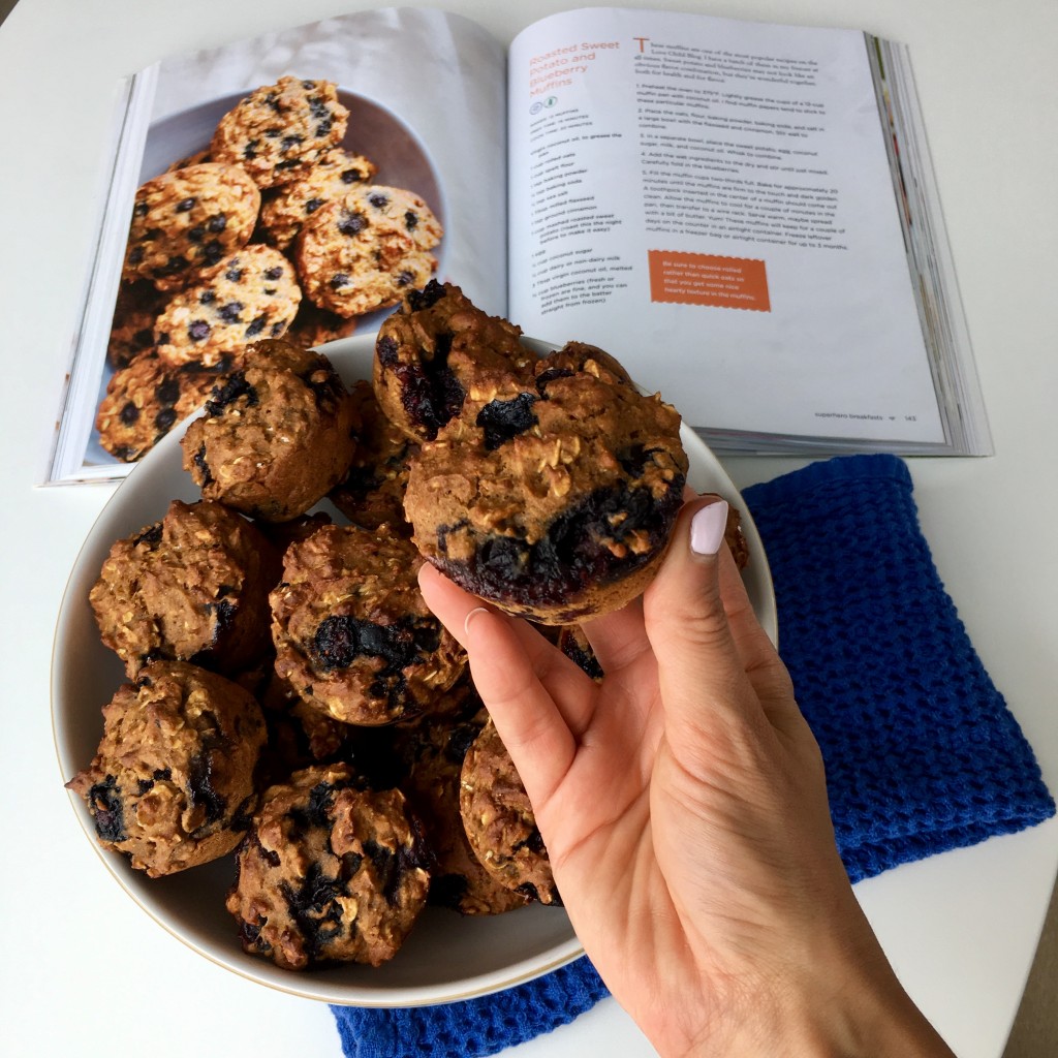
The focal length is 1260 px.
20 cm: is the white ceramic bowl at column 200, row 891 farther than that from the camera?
Yes
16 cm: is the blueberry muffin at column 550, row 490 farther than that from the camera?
Yes
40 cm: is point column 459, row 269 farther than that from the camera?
Yes
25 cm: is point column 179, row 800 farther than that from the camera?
Yes
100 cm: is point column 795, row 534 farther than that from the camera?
No
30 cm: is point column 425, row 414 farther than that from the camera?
Yes
